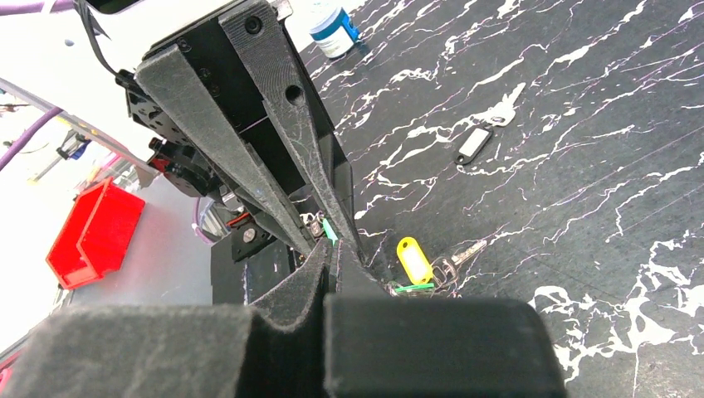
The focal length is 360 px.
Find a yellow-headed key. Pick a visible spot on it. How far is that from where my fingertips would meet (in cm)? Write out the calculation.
Where the fingertips would meet: at (333, 245), depth ≈ 14.9 cm
Yellow-headed key: at (413, 259), depth ≈ 31.3 cm
Ahead = object depth − fingertip depth = 31.3 − 14.9 = 16.4 cm
Right of the fingertips ≈ 6.1 cm
Down from the fingertips ≈ 3.1 cm
Distance = √(ahead² + right² + down²) = √(16.4² + 6.1² + 3.1²) = 17.8 cm
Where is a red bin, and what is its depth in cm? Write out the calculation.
Pixel: (95, 232)
Opposite edges: (69, 290), (121, 188)
Span in pixels = √((121 − 69)² + (290 − 188)²) = 114 px
True span ≈ 20.0 cm
Distance from the camera = focal length × true span / span in pixels = 360 × 20.0 / 114 = 63.2 cm
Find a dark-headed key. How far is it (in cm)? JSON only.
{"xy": [475, 143], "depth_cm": 34.3}
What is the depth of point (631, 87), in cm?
29.0
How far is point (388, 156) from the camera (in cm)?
40.2
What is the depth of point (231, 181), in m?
0.212
